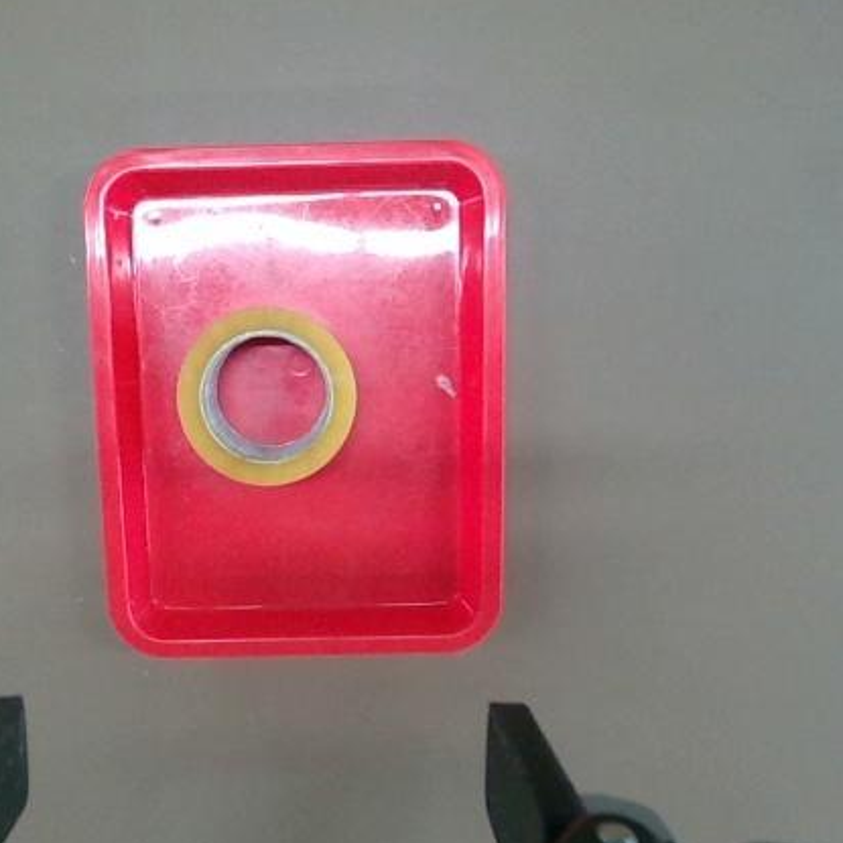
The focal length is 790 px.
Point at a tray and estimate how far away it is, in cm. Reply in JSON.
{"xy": [454, 535], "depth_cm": 54.6}
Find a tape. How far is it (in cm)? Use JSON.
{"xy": [267, 470], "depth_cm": 49.1}
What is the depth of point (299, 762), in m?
0.575
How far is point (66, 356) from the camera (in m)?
0.537
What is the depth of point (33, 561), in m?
0.558
